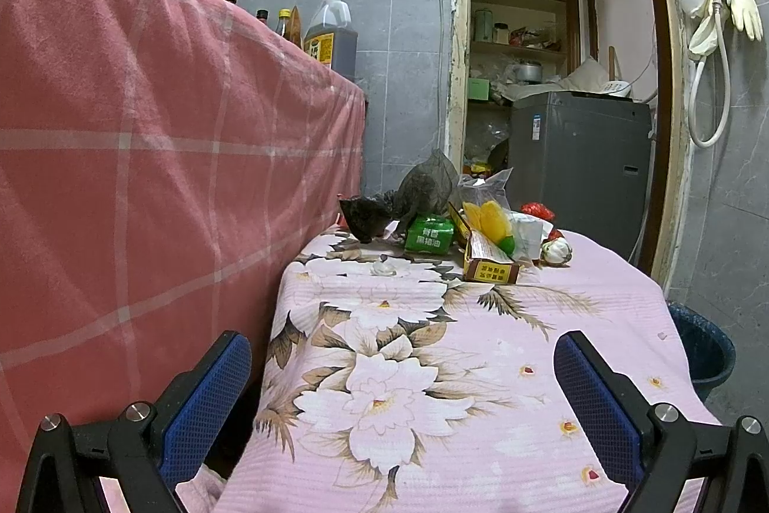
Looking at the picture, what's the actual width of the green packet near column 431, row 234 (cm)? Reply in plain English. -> In reality, the green packet near column 431, row 234 is 5.3 centimeters wide.
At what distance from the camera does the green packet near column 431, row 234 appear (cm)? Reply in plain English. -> Measured from the camera, the green packet near column 431, row 234 is 42.3 centimeters away.
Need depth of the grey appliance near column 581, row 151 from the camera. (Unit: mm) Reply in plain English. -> The z-distance from the camera to the grey appliance near column 581, row 151 is 1183 millimeters.
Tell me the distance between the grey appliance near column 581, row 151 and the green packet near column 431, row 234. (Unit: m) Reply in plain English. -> Going straight from the grey appliance near column 581, row 151 to the green packet near column 431, row 234 covers 1.031 meters.
